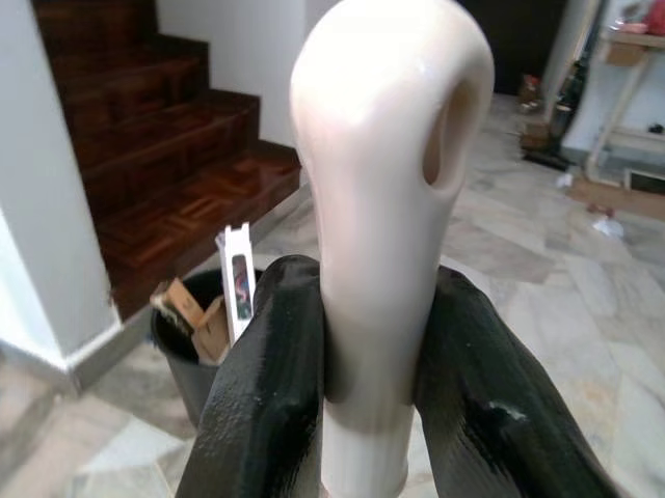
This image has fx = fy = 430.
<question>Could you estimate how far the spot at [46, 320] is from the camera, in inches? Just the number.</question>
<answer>32.2</answer>
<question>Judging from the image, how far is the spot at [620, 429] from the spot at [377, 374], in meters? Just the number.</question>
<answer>1.155</answer>
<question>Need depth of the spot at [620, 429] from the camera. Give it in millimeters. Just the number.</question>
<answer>960</answer>
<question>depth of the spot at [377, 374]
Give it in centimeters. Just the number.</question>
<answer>7.7</answer>
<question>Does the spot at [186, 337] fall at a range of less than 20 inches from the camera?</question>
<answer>nope</answer>
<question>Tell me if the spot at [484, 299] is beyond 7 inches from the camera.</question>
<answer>nope</answer>
